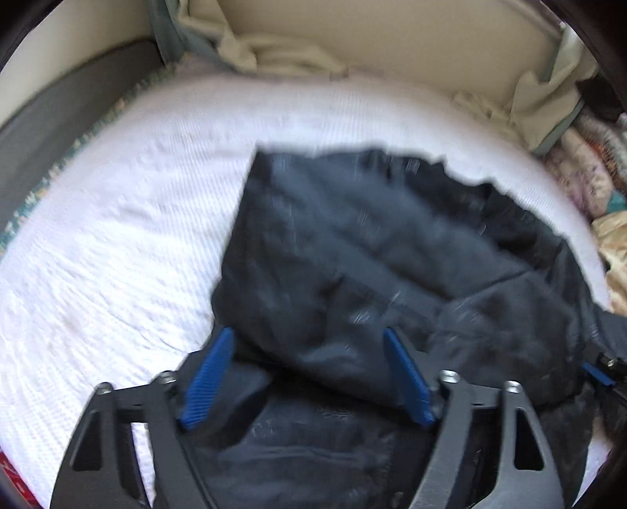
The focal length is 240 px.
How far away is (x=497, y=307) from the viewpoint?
15.4 cm

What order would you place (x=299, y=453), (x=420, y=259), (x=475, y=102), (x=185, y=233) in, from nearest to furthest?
(x=299, y=453)
(x=420, y=259)
(x=185, y=233)
(x=475, y=102)

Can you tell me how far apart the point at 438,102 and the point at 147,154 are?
727mm

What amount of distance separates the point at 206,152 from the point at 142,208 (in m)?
0.128

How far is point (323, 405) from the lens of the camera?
0.414ft

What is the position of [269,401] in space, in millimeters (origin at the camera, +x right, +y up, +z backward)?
(-26, -88, -124)

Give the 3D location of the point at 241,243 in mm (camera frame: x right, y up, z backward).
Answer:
(-49, 8, -161)

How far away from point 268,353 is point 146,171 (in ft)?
1.103

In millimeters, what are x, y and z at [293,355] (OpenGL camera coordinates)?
(-12, -59, -131)

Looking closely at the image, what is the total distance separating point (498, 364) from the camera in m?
0.122

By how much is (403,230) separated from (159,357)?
0.221m

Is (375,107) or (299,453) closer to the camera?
(299,453)

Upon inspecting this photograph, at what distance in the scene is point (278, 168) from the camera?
18.4cm

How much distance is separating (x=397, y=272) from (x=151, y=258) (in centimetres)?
23.1

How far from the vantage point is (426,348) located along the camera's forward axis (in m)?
0.140

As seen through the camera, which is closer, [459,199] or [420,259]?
[420,259]

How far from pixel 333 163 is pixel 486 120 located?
2.284 ft

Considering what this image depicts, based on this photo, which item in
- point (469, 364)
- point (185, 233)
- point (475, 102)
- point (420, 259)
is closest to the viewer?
point (469, 364)

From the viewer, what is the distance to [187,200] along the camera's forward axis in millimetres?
259

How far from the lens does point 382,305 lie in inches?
5.67

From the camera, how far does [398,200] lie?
0.619 ft

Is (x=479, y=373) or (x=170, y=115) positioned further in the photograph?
(x=170, y=115)

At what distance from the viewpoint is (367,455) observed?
11.0 centimetres
